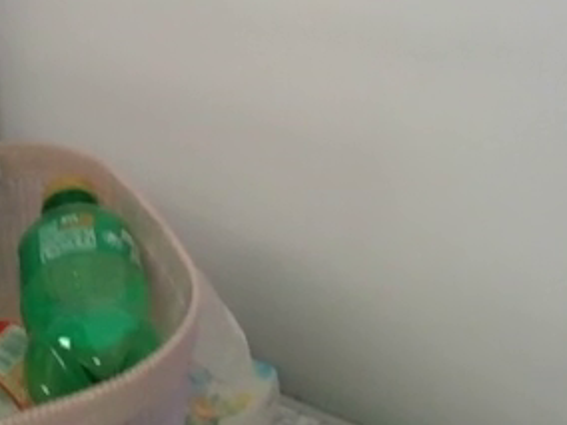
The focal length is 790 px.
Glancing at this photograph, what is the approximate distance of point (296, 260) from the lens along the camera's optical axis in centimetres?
70.5

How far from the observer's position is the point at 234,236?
28.68 inches

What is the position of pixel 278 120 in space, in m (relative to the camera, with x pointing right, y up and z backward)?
(-0.006, 0.076, -0.658)

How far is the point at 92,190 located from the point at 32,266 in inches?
3.01

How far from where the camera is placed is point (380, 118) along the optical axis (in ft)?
2.021

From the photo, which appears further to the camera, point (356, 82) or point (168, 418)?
point (356, 82)

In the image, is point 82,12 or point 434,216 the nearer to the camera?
point 434,216

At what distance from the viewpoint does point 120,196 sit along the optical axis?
0.409 meters

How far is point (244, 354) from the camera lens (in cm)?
63.8

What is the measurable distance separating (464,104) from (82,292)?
0.340m

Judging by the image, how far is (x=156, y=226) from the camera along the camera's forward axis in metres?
0.377

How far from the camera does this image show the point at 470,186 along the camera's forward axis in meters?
0.604

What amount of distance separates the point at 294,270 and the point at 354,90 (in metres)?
0.178

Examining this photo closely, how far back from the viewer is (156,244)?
376 millimetres

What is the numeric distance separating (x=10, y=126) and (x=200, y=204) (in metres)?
0.245

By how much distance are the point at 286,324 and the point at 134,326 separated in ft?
1.363

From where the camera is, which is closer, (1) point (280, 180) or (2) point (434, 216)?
(2) point (434, 216)

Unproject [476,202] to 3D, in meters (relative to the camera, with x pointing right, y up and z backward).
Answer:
(0.138, 0.007, -0.608)

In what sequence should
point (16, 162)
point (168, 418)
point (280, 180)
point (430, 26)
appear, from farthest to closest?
1. point (280, 180)
2. point (430, 26)
3. point (16, 162)
4. point (168, 418)

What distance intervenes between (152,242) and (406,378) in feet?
1.258

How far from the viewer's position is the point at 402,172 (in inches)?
24.61

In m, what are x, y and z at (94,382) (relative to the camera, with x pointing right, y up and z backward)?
(-0.075, -0.068, -0.307)

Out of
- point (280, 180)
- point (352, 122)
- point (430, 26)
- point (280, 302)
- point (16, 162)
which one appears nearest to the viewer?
point (16, 162)
